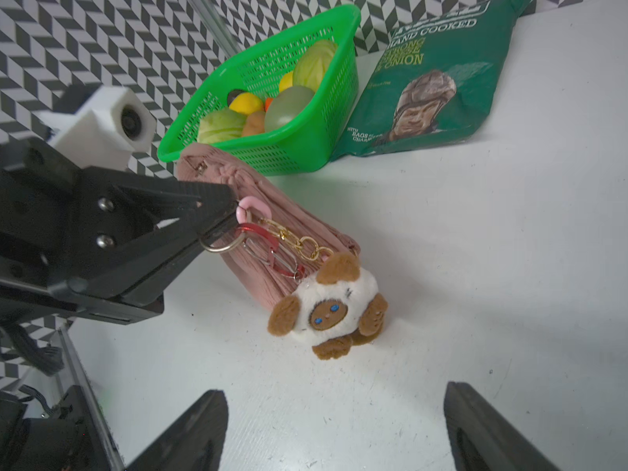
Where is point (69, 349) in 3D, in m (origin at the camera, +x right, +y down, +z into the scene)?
(-0.458, 0.200, 0.485)

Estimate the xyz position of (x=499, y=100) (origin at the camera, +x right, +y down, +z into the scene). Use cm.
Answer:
(20.3, -13.8, 29.3)

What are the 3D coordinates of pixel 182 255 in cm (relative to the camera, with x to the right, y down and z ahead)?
(-7.5, 1.1, 15.0)

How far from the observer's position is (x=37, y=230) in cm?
12.0

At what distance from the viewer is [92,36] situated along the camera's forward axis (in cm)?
52.5

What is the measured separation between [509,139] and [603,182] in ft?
0.270

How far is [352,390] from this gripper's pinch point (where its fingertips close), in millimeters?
148

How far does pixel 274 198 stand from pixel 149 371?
1.040 feet

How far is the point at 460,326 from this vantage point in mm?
206

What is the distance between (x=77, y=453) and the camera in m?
0.333

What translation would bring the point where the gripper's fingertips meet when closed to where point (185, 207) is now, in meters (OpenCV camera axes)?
(-0.080, -0.069, 0.062)

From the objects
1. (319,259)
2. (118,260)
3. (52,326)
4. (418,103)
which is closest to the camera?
(118,260)

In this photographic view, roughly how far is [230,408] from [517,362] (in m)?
0.259

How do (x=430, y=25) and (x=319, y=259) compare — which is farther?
(x=430, y=25)

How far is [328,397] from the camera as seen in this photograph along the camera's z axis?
0.227 m

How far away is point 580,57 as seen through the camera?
273 mm

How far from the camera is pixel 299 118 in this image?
30.9cm

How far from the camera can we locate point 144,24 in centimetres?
58.3

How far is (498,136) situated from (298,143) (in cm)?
21.9

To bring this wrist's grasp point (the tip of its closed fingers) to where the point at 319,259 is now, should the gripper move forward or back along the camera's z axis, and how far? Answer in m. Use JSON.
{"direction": "forward", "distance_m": 0.083}

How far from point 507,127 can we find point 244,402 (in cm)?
37.5

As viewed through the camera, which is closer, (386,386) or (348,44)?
(386,386)

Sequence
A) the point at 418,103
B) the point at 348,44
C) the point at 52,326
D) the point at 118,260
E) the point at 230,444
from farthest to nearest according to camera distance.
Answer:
1. the point at 52,326
2. the point at 348,44
3. the point at 418,103
4. the point at 230,444
5. the point at 118,260

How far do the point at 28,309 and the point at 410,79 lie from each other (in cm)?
39.0

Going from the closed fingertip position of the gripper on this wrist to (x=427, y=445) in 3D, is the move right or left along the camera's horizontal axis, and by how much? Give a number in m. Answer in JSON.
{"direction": "right", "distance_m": 0.075}

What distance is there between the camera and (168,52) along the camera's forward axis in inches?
24.80

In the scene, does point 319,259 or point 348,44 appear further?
point 348,44
